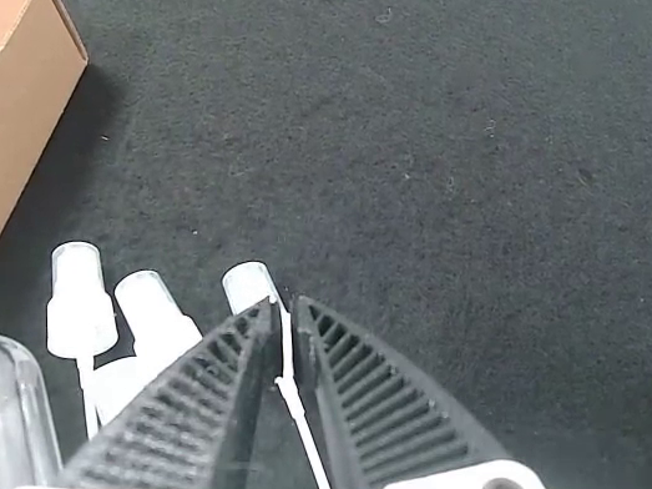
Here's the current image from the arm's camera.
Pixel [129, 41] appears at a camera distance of 11.8 inches.
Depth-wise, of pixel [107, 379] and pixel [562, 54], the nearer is pixel [107, 379].
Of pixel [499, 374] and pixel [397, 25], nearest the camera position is pixel [499, 374].
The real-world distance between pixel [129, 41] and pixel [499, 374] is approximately 9.7 inches.
